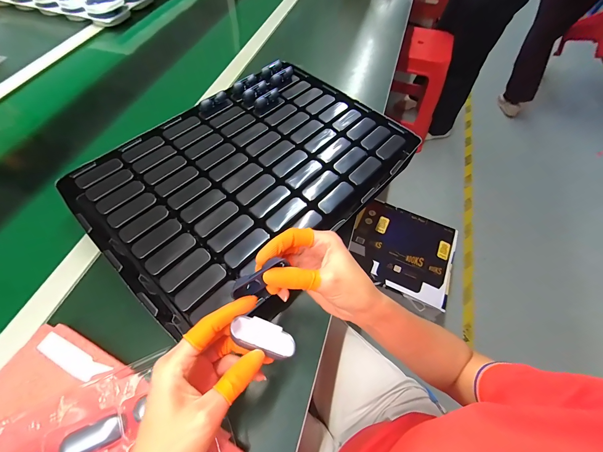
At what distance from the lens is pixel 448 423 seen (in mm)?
252

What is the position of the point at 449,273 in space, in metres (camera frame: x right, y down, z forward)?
(0.555, 0.179, 1.008)

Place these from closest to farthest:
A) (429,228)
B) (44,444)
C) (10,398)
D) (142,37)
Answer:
(44,444)
(10,398)
(142,37)
(429,228)

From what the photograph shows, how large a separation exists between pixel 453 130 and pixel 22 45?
1.940 metres

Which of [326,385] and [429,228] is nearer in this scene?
[326,385]

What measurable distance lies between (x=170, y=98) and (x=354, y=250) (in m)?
0.744

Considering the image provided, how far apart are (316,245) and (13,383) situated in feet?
1.200

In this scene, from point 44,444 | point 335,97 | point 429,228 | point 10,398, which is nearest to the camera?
point 44,444

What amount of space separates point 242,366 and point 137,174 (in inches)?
13.25

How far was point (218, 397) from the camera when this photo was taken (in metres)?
0.190

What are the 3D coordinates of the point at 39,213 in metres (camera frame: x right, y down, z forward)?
(-0.458, -0.022, 0.472)

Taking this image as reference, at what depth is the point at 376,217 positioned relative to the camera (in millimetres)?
1109

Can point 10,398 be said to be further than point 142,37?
No

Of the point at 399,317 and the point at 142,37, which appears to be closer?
the point at 399,317

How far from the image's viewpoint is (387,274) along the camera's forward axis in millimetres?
979

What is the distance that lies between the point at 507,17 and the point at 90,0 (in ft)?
4.641

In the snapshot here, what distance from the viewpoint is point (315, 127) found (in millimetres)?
463

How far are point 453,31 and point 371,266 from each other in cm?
113.6

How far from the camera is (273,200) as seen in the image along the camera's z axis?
38.6 cm

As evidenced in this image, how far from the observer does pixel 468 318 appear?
109.8cm

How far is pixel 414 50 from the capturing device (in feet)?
4.361

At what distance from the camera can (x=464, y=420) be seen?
0.247m

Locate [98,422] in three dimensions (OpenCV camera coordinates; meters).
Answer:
(-0.194, 0.188, 0.257)
